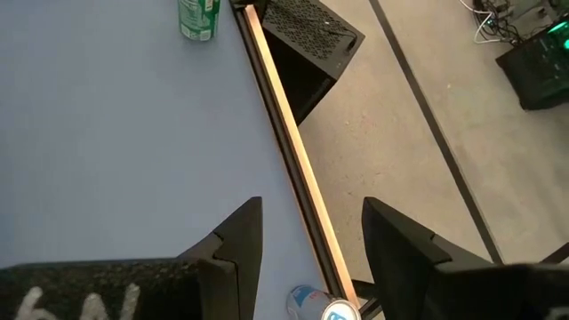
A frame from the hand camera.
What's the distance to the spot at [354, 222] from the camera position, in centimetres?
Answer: 148.7 cm.
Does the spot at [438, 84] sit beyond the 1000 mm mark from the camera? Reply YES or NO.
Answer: YES.
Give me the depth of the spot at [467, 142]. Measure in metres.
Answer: 1.923 m.
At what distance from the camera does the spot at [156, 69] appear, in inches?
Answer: 19.0 in.
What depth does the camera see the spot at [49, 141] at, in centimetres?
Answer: 40.6 cm.
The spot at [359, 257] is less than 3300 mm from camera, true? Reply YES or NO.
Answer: YES.
